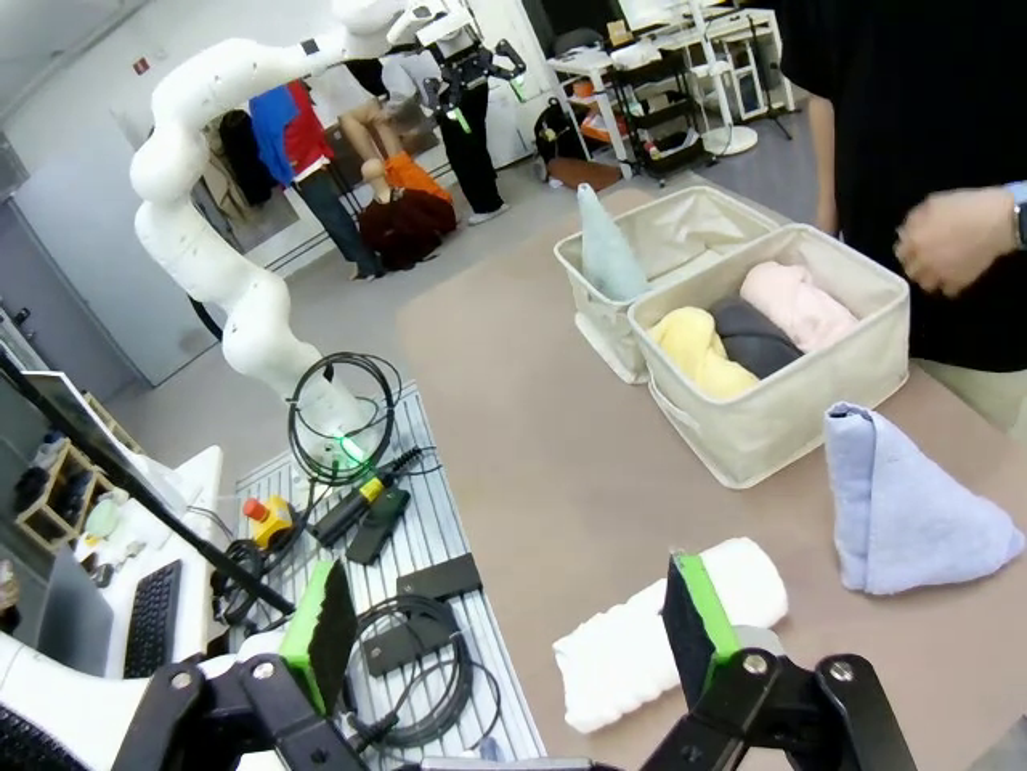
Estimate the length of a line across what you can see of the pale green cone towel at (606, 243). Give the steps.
Physical size: about 6.7 cm
Endpoints: (583, 260), (621, 233)
Apparent size = sqrt((621 - 583)^2 + (260 - 233)^2) = 47 px
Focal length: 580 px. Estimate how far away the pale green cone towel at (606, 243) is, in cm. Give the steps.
Depth = focal length * physical size / apparent size = 580 * 6.7 / 47 = 82.7 cm
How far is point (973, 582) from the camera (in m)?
0.410
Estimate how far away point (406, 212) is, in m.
3.459
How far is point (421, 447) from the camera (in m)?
1.093
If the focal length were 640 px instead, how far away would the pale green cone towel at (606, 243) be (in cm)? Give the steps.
Depth = focal length * physical size / apparent size = 640 * 6.7 / 47 = 91.2 cm
